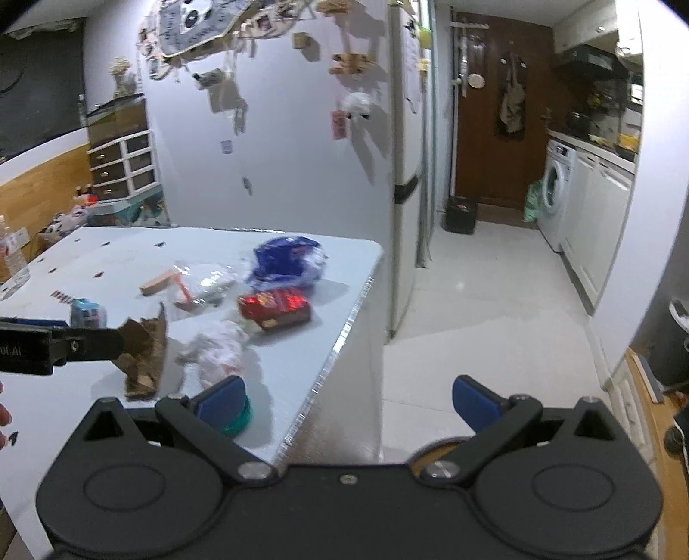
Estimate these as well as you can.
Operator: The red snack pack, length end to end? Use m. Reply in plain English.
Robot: 0.08 m, roughly.
